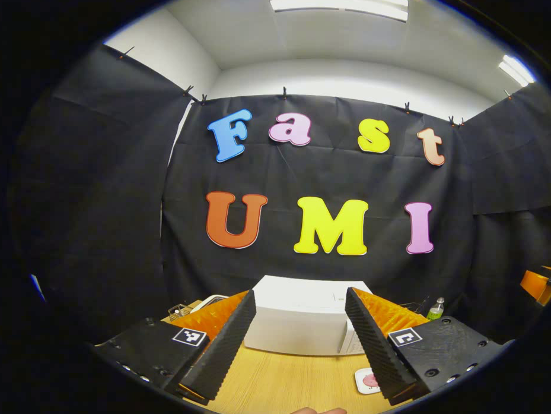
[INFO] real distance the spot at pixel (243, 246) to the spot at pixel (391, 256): 0.716 m
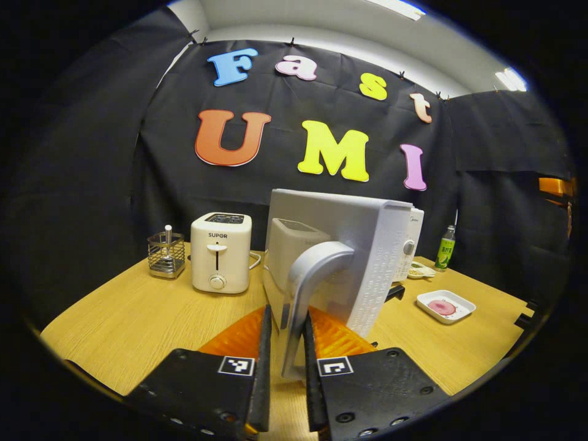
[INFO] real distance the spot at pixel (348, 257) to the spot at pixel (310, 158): 0.777 m
